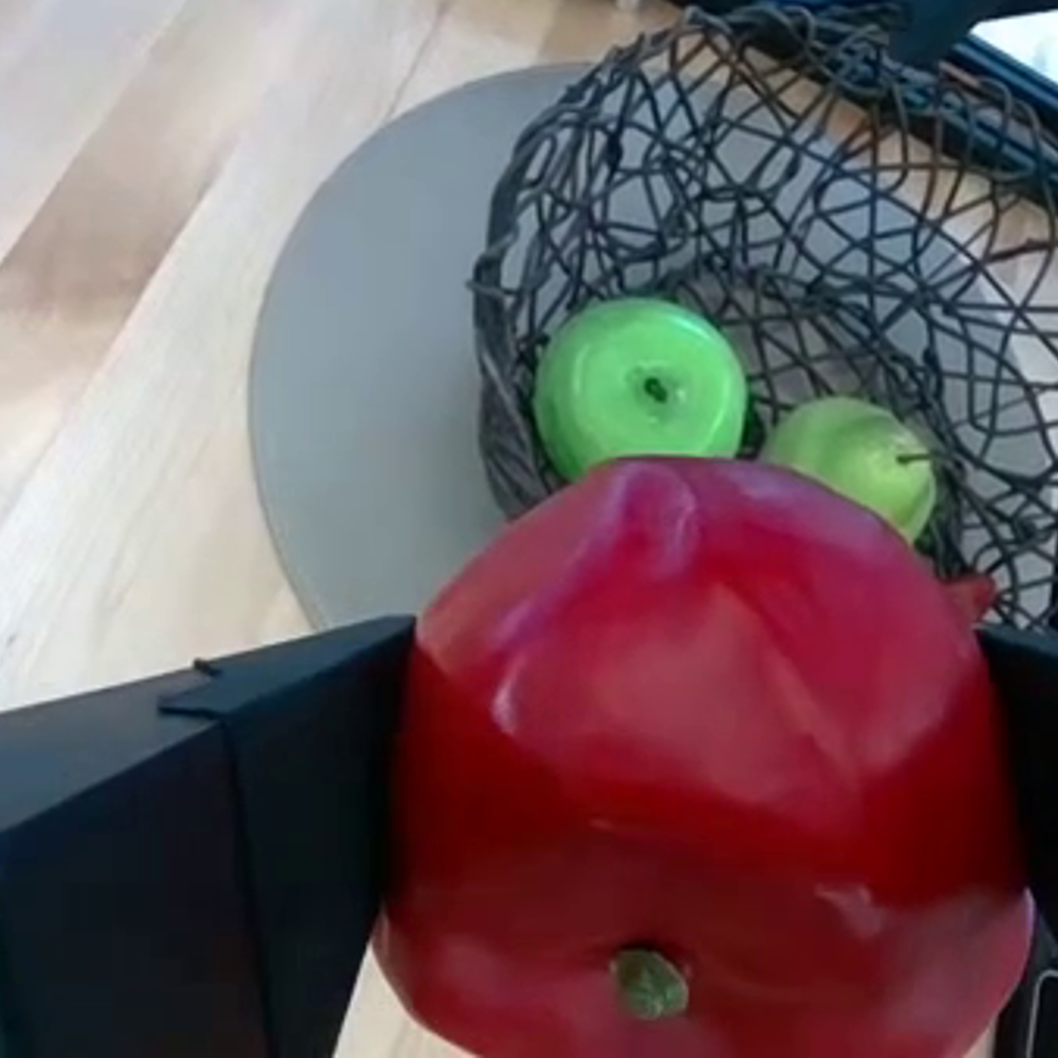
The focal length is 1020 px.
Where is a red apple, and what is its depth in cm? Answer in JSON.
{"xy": [690, 749], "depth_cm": 8.0}
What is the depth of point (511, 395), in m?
0.315
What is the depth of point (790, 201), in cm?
51.2
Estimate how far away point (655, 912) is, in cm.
8.2
